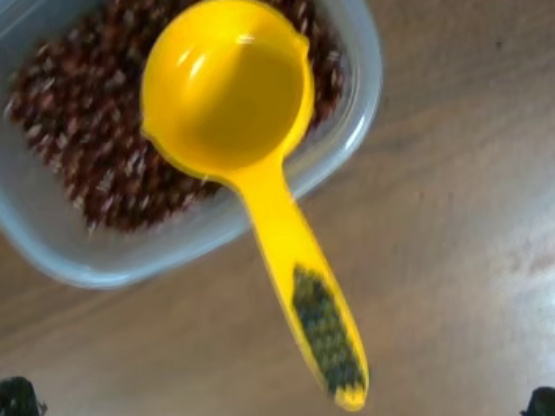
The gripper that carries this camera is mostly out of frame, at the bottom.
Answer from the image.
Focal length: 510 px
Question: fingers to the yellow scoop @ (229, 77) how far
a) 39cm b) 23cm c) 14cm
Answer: c) 14cm

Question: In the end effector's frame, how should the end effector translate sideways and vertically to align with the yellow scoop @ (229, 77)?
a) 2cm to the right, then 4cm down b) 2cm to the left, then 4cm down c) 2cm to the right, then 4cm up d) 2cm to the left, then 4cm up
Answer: d) 2cm to the left, then 4cm up

